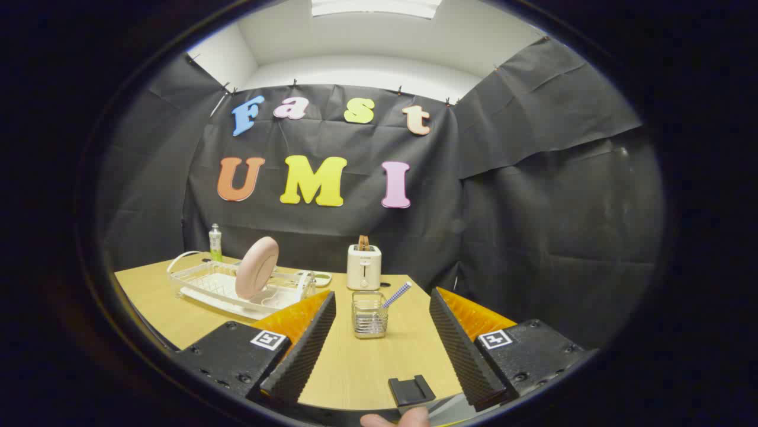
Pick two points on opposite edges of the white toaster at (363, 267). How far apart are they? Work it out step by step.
Real span ≈ 11.8 cm
Edge pixels: (347, 267), (380, 268)
Apparent span = sqrt((380 - 347)^2 + (268 - 267)^2) = 33 px
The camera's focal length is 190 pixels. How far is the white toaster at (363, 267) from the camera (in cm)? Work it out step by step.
Depth = focal length * real span / apparent span = 190 * 11.8 / 33 = 67.9 cm
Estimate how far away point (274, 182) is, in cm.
92.8
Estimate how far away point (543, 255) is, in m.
0.518
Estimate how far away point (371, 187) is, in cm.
105.8
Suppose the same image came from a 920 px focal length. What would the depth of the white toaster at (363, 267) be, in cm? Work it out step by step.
Depth = focal length * real span / apparent span = 920 * 11.8 / 33 = 329.0 cm
